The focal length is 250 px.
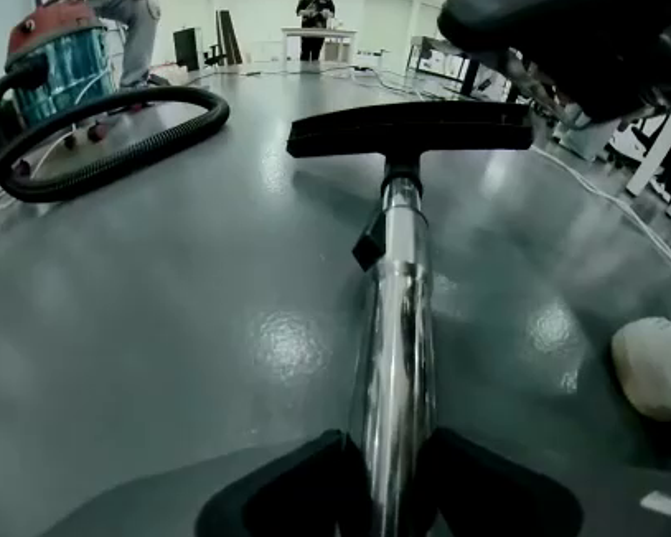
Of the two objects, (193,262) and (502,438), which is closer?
(502,438)

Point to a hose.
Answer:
(106,160)

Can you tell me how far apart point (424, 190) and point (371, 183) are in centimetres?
6.3

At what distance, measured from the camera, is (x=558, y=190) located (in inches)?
13.97

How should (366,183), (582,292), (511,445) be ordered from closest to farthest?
(511,445) < (582,292) < (366,183)

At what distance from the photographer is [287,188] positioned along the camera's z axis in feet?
0.888

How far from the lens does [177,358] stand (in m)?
0.136

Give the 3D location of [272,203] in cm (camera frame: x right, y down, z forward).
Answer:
(-6.2, -6.4, 24.9)

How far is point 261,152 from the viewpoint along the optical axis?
1.145ft

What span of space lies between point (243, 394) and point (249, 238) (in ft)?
0.426

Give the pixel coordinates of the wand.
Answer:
(398, 307)

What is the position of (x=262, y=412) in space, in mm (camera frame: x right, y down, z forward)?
(-40, 72, 115)

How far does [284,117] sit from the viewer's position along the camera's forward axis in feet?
1.609

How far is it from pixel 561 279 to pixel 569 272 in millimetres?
23

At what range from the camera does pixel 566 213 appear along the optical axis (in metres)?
0.289

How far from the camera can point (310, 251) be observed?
199 mm

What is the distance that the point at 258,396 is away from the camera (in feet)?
0.397

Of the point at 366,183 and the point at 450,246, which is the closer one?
the point at 450,246

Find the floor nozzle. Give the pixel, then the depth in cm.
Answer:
(411,132), 23.1 cm

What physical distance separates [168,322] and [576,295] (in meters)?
0.340
